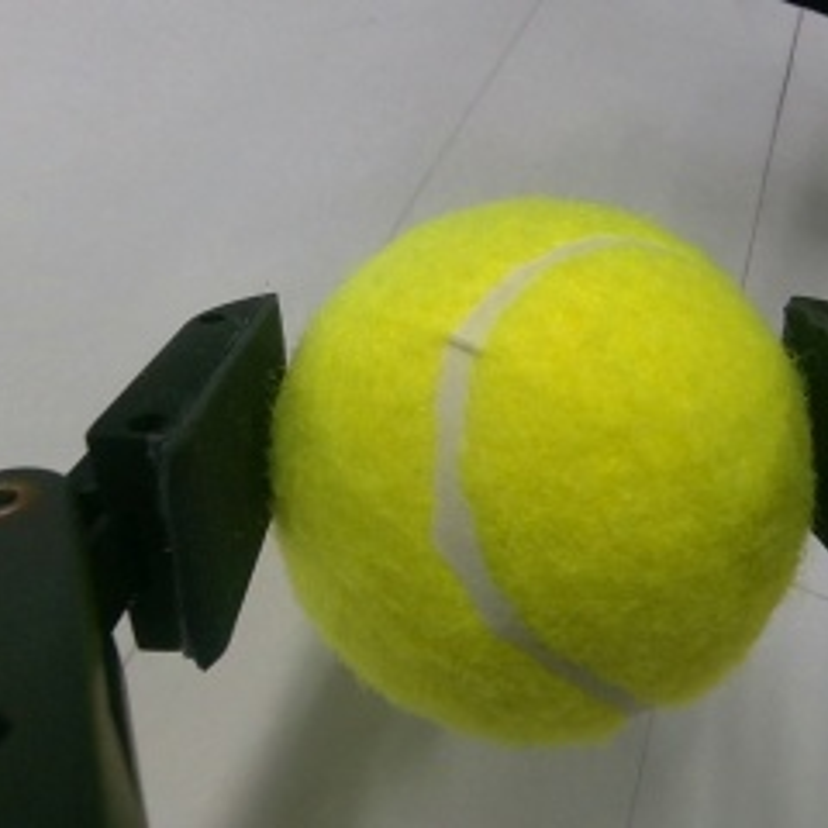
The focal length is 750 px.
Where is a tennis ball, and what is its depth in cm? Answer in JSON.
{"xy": [539, 457], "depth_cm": 7.4}
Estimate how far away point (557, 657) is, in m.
0.08
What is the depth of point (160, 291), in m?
0.17
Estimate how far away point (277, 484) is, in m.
0.10
